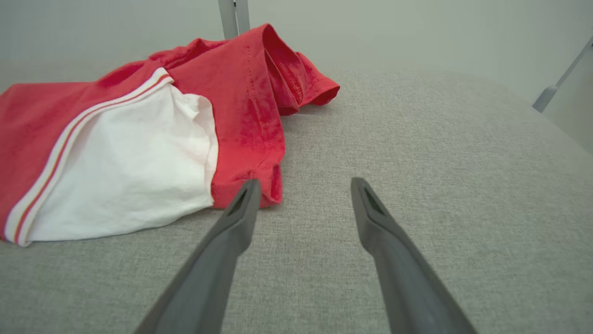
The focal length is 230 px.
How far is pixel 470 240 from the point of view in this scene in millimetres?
153

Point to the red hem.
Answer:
[264, 185]

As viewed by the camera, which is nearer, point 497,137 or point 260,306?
point 260,306

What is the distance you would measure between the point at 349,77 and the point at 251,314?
303 mm

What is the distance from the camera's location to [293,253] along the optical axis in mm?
142

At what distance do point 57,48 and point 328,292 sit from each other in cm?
104.7

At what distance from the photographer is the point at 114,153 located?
0.492 feet

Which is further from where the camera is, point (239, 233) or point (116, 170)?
point (116, 170)

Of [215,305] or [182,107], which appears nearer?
[215,305]

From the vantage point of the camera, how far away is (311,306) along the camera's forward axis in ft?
0.411

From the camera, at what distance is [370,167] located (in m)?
0.193

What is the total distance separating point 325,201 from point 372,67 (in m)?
0.282

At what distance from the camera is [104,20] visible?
625mm

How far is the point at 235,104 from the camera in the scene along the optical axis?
0.181m

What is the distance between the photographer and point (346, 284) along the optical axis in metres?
0.132

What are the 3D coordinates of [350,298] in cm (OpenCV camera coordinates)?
(3.0, 7.5, 12.8)

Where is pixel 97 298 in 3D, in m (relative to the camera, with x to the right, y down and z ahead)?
(-0.112, 0.074, 0.123)

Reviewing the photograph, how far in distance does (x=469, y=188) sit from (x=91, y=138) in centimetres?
28.7
